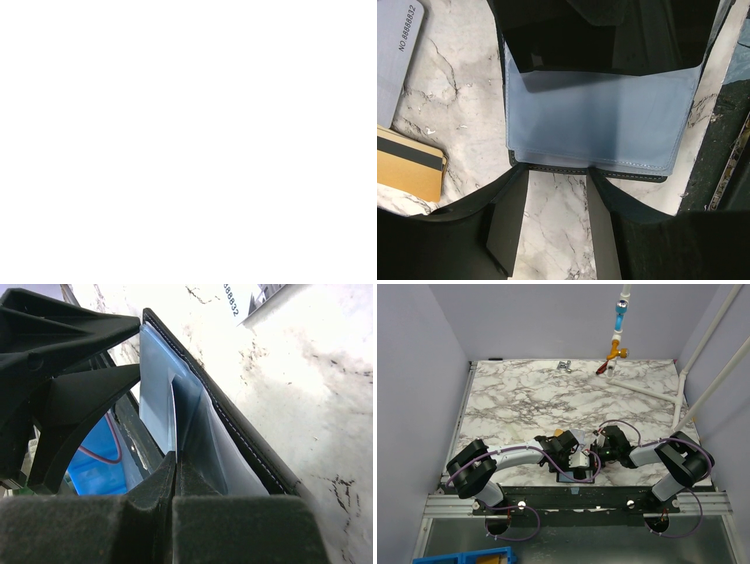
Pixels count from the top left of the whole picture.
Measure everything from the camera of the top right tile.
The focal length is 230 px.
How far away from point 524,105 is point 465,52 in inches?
1.72

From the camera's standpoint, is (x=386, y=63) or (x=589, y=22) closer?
(x=589, y=22)

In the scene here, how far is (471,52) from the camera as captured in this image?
12.3cm

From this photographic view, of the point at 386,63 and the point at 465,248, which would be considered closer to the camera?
the point at 465,248

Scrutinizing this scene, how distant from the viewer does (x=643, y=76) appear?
11.3cm

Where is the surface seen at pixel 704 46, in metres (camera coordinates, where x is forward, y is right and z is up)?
(0.095, 0.059, 0.041)

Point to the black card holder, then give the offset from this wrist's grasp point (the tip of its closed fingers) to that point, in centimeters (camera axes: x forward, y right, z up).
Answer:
(592,125), offset (-2.4, 2.2, 2.8)

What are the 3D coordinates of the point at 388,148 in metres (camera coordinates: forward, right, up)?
(0.158, -0.124, -0.004)

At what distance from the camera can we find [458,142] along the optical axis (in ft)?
0.51

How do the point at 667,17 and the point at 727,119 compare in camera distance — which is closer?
the point at 667,17

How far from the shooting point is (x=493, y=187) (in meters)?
0.10

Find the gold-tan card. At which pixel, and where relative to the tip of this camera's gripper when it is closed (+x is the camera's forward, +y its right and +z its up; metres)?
(406,166), offset (0.016, -0.110, 0.001)

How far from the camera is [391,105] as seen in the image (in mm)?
139

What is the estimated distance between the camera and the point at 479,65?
0.13 meters

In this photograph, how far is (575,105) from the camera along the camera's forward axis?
0.12m

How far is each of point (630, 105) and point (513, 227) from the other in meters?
0.09

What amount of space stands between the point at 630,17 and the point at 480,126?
4.18 inches

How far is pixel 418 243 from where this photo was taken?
0.151 ft

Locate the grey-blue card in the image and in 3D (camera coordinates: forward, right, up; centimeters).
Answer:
(394,52), at (12.2, -9.2, 4.8)

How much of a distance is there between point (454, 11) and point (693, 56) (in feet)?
0.38
